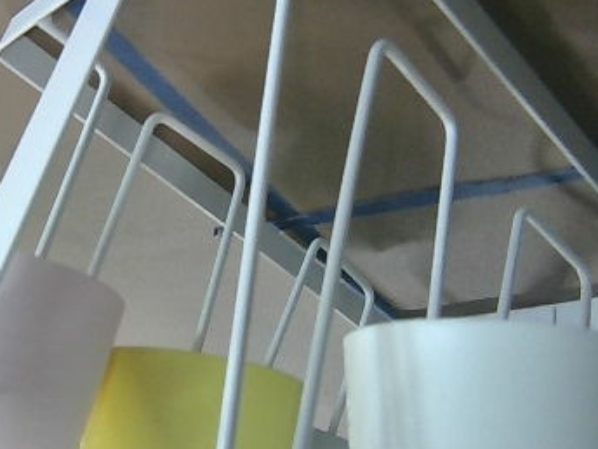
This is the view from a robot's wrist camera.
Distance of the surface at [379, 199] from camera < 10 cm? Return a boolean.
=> False
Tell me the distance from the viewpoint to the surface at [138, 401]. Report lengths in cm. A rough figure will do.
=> Close to 24 cm.
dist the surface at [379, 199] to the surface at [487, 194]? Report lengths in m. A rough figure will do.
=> About 0.04 m.
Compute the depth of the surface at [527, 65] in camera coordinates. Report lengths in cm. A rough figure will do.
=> Maybe 23 cm.
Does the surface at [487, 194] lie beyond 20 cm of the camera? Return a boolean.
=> True
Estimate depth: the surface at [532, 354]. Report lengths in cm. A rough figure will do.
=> Looks like 18 cm.
